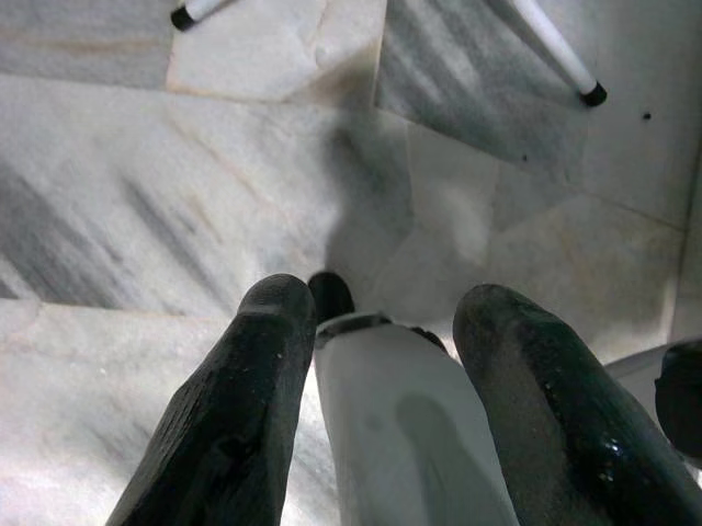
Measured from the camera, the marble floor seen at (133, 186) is 63 cm away.
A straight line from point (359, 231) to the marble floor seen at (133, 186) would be 33 cm long.
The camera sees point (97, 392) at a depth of 63 cm.
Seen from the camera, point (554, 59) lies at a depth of 67 cm.
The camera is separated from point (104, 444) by 63 cm.
